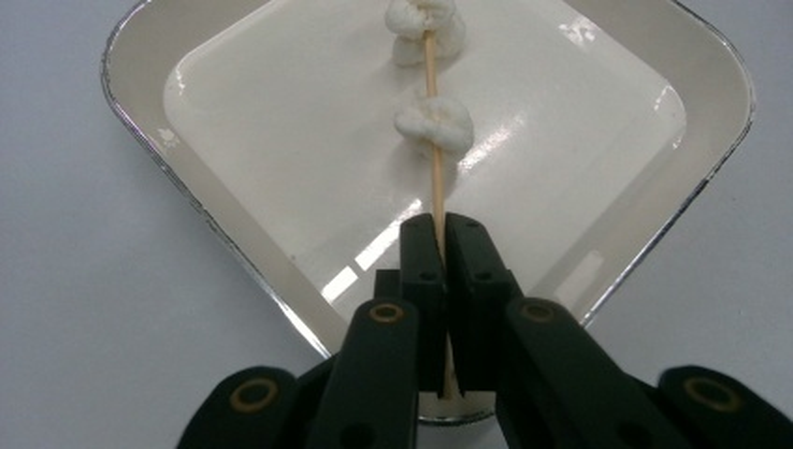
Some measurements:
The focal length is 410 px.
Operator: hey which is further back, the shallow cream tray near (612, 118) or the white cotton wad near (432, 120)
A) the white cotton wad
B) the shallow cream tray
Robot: B
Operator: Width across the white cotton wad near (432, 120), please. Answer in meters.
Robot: 0.012 m.
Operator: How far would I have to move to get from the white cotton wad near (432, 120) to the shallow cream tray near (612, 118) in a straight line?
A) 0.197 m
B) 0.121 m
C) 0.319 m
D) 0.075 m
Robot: D
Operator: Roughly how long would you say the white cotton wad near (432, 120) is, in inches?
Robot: 0.7 in.
